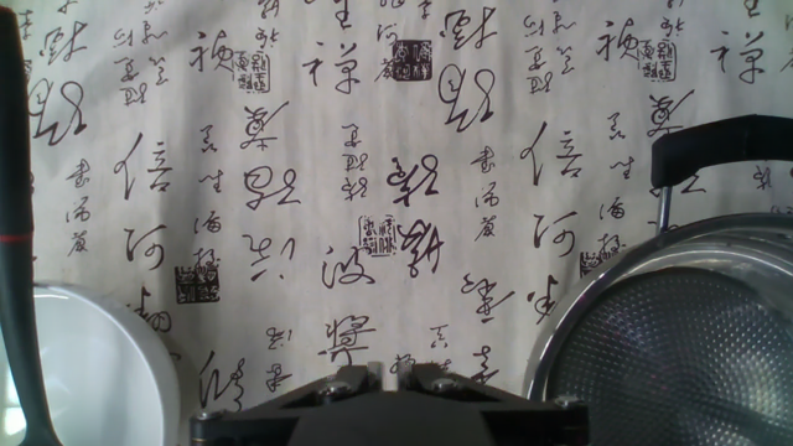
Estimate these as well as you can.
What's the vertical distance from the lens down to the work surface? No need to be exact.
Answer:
The camera is at 425 mm.
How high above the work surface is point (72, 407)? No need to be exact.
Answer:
It's 18 mm up.
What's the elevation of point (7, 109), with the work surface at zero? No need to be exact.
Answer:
It's 115 mm up.
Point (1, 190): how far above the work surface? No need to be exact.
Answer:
Its height is 107 mm.
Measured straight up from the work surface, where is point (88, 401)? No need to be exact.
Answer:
It's 18 mm up.
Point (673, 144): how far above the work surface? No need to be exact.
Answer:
Its height is 102 mm.
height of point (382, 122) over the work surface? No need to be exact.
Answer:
Its height is 0 mm.
